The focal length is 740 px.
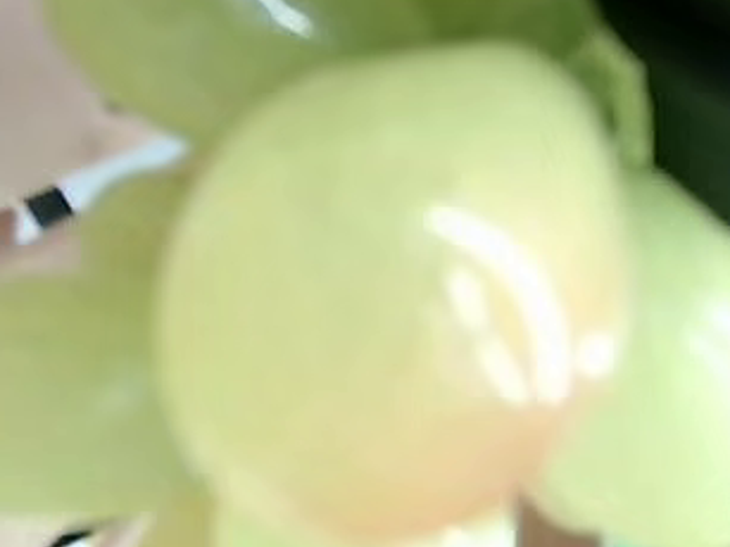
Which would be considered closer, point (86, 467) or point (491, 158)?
point (491, 158)

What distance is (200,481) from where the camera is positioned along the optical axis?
69 mm

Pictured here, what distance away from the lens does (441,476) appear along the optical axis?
0.048 metres

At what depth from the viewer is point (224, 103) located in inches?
2.60

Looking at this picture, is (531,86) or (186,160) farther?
(186,160)

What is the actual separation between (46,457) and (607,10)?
0.199 feet

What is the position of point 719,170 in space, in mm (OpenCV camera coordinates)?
(29, -8, 58)

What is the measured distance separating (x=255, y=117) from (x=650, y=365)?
0.036 m

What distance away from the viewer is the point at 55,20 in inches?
2.80

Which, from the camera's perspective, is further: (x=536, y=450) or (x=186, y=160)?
(x=186, y=160)

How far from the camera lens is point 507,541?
0.068 meters

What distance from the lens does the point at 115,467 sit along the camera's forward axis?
0.222 ft

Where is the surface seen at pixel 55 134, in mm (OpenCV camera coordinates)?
(-42, -19, 104)

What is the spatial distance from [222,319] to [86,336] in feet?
0.065

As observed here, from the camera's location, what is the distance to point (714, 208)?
61mm

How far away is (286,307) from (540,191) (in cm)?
1.9

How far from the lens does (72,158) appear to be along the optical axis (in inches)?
4.12

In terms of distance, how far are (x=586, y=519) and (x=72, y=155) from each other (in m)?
0.082

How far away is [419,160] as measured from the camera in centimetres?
4.7

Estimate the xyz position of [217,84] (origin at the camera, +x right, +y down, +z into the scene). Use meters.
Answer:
(-0.013, -0.016, 0.065)

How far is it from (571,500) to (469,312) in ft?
0.090
